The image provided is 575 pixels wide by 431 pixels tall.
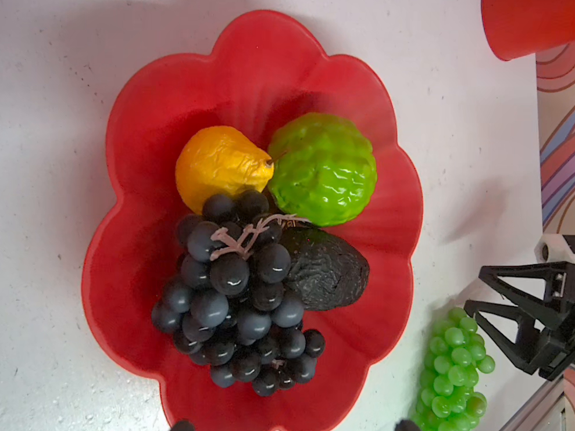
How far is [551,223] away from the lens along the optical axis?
0.636 m

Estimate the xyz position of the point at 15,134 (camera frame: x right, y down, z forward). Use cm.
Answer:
(-14.0, -3.9, 20.3)

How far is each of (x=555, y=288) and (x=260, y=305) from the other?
1.032ft

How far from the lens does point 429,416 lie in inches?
15.31

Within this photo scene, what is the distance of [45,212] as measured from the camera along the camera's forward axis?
0.211 meters

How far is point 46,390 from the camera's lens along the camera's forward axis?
0.212 metres

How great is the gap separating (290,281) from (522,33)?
1.366 feet

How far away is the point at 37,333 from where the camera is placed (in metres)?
0.210

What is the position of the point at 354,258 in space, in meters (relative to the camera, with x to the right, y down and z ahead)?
(0.049, 0.029, 0.281)

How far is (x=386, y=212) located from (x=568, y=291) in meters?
0.188

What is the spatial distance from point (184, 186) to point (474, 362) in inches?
13.41

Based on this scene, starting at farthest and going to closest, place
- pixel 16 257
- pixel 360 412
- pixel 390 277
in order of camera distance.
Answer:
pixel 360 412, pixel 390 277, pixel 16 257

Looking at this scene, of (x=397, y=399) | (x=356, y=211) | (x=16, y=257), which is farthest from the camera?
(x=397, y=399)

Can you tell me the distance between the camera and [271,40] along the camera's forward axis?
0.242m

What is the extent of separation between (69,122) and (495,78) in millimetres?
487

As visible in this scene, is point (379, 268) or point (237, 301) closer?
point (237, 301)

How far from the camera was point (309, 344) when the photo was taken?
262mm

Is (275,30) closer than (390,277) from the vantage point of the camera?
Yes

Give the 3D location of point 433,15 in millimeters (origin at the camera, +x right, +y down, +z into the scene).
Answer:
(155, -198, 416)

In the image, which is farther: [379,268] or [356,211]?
[379,268]

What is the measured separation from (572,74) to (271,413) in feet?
2.086

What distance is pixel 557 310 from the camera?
13.96 inches

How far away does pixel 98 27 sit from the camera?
22.6 cm
